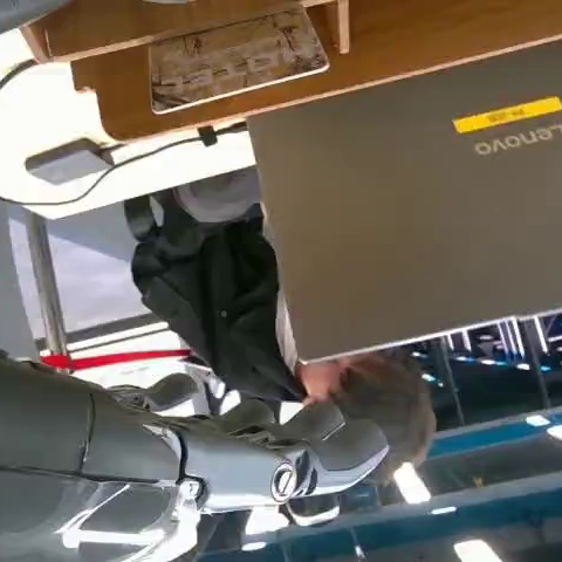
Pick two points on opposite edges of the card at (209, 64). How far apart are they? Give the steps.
Physical span ≈ 5.5 cm
Endpoints: (147, 81), (317, 36)
Span in pixels = √((317 - 147)² + (81 - 36)²) = 176 px
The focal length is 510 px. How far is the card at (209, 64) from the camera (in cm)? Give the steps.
Distance = focal length · physical span / span in pixels = 510 · 5.5 / 176 = 15.9 cm
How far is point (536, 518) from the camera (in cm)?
365.2
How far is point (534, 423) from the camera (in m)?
5.195
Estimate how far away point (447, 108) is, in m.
0.365
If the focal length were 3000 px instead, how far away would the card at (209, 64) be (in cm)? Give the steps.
Distance = focal length · physical span / span in pixels = 3000 · 5.5 / 176 = 93.8 cm
